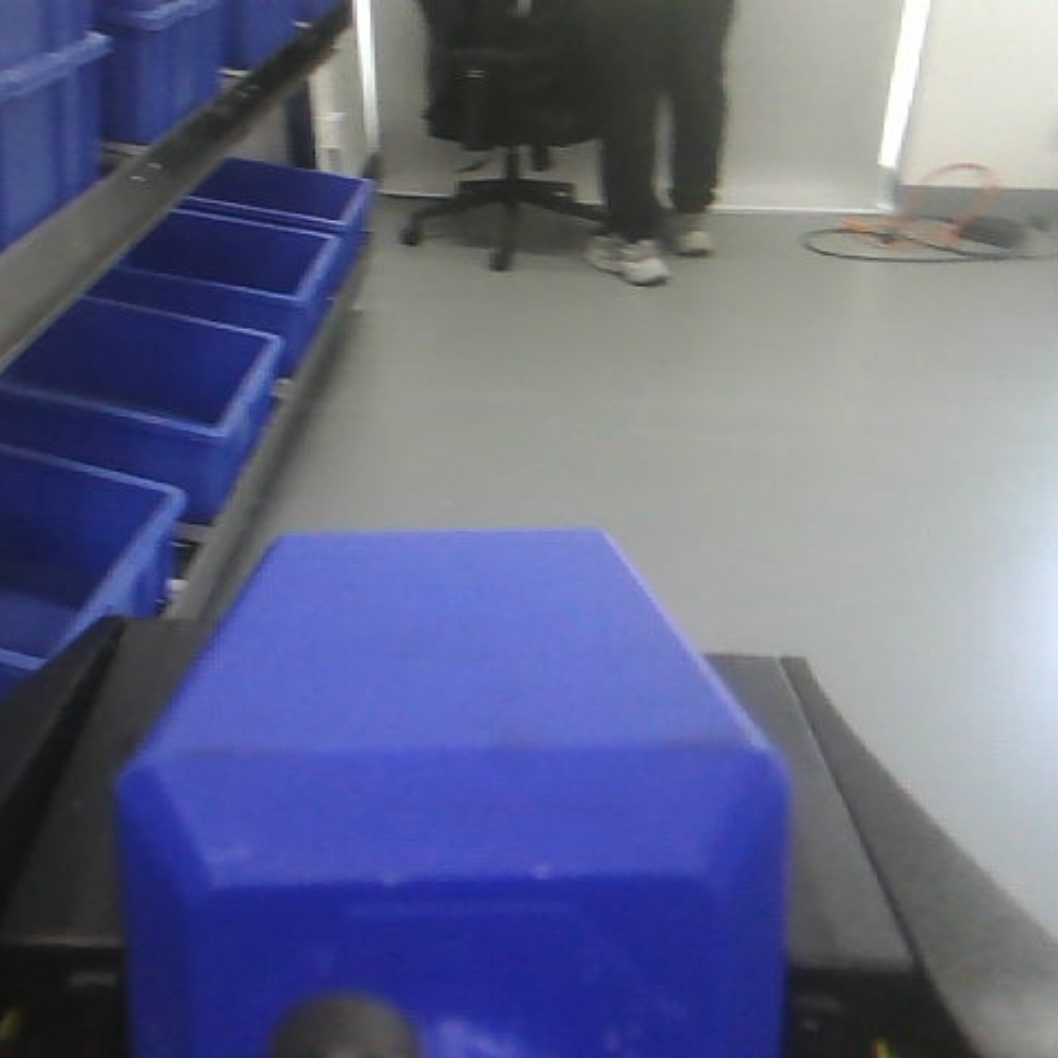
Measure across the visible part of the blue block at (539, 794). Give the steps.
Actual size ≈ 4.2 cm
Edge pixels: (120, 794), (785, 794)
Size in the image = 785 - 120 = 665 px
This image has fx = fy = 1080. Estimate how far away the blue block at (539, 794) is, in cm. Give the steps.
Distance from the camera = focal length × actual size / size in the image = 1080 × 4.2 / 665 = 6.8 cm
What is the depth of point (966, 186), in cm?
318.2
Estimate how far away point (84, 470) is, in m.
1.319
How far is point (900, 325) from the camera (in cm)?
260.0
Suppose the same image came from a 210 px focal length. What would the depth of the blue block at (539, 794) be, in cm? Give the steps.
Distance from the camera = focal length × actual size / size in the image = 210 × 4.2 / 665 = 1.3 cm
